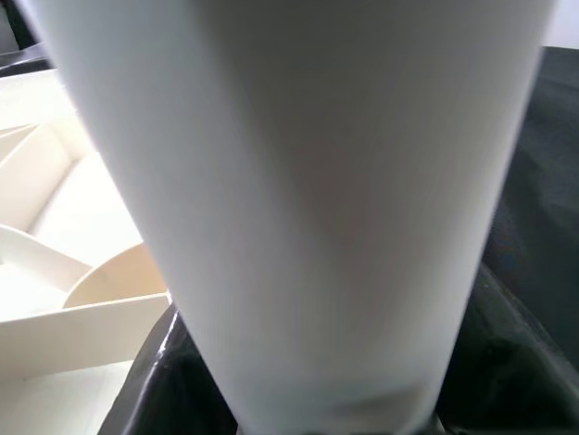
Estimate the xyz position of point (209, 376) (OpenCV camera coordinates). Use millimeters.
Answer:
(-13, 26, 62)

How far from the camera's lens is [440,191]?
4.9 cm

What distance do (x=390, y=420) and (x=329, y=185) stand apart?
0.135 ft

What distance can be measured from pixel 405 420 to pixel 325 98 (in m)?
0.053

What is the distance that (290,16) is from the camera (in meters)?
0.039

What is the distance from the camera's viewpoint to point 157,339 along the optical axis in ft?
0.216

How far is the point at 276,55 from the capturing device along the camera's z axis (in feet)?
0.136

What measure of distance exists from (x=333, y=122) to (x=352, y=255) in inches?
0.75

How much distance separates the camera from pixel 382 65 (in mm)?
42

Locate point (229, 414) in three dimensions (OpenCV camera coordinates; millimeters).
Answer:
(-11, 35, 67)

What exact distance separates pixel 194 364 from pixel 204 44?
48 mm

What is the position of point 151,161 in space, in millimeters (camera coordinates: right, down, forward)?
(-18, -7, 50)

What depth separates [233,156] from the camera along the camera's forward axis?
4.7cm

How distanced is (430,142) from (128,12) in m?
0.037

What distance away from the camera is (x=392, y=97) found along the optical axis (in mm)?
43

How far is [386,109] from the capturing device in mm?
44

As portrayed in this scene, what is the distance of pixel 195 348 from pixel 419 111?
0.050 m

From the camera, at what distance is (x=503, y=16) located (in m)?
0.040
